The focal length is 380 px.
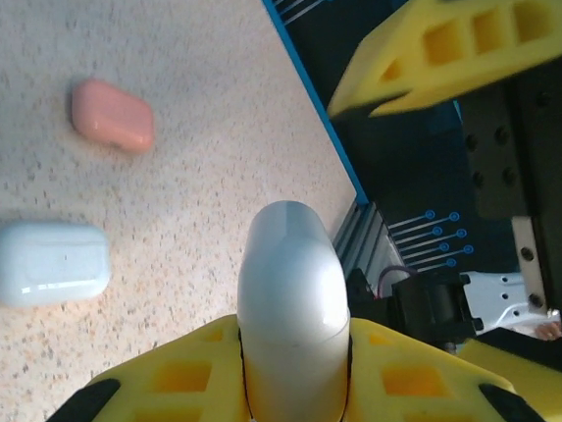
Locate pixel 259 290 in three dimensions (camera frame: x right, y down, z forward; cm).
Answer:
(-0.4, 1.4, 6.8)

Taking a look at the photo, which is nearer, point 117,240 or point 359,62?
point 359,62

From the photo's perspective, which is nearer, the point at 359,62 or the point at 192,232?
the point at 359,62

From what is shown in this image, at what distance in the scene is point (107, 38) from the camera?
30.8 centimetres

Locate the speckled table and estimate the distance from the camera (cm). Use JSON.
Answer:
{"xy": [205, 94], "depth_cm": 39.5}

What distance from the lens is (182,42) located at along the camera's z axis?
1.279ft

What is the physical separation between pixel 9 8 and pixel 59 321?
20.3 centimetres

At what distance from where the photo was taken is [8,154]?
22.1 centimetres

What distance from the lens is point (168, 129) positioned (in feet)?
1.097

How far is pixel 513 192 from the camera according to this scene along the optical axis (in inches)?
5.66

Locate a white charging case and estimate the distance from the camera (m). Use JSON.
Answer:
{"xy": [49, 263], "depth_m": 0.201}

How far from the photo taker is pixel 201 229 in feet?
1.085

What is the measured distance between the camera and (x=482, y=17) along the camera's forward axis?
0.096 meters

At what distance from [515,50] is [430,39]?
0.021 m

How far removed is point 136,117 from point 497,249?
66.6 centimetres

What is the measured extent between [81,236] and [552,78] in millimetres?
234

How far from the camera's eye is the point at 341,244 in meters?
0.596

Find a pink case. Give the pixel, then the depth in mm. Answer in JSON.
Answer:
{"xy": [112, 115], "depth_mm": 262}

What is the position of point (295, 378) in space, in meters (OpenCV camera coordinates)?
(0.003, 0.029, 0.068)

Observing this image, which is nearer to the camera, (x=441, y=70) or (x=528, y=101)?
(x=441, y=70)
